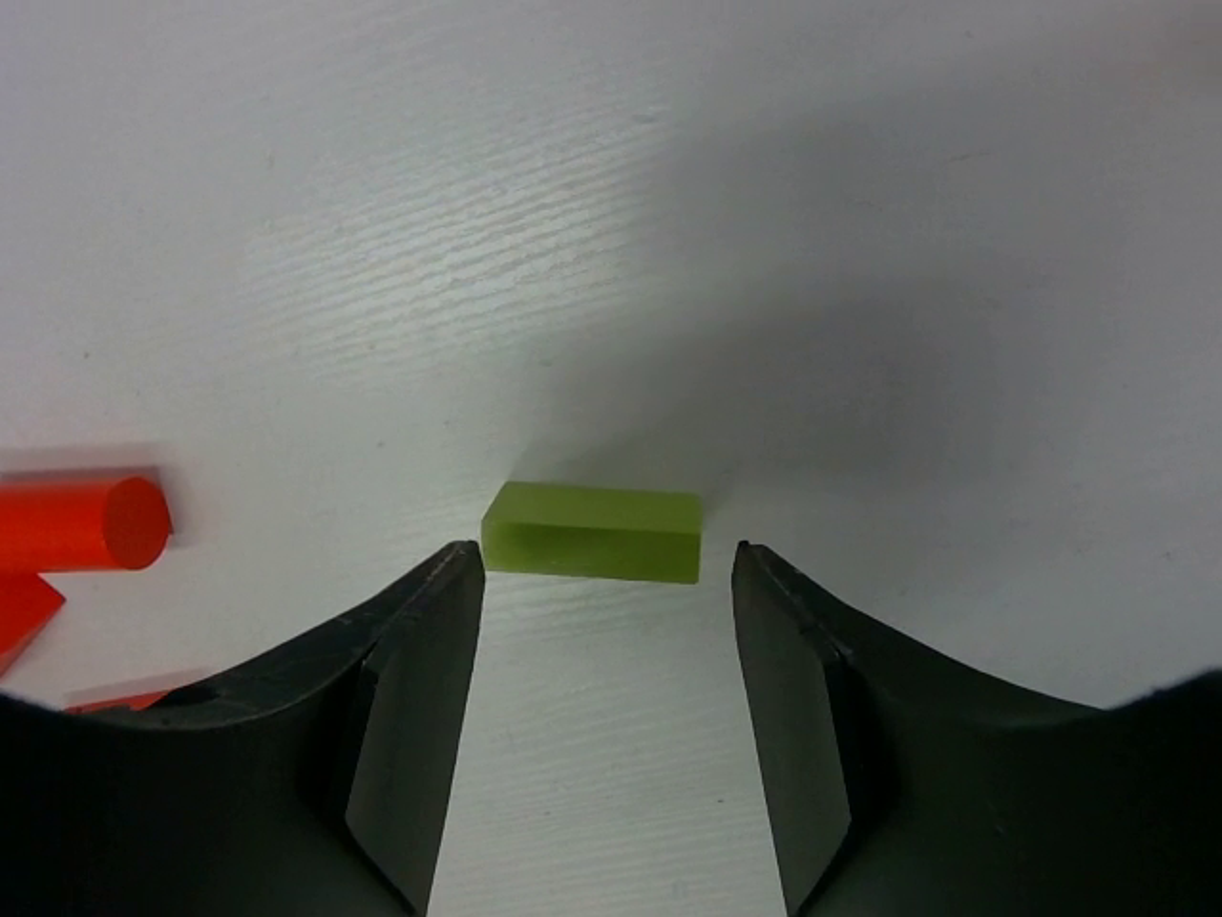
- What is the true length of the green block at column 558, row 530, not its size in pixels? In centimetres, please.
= 4.9
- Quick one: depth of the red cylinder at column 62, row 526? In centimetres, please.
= 18.2
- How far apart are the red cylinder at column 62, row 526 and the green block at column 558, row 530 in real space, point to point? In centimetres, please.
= 12.3
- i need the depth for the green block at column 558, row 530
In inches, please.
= 6.7
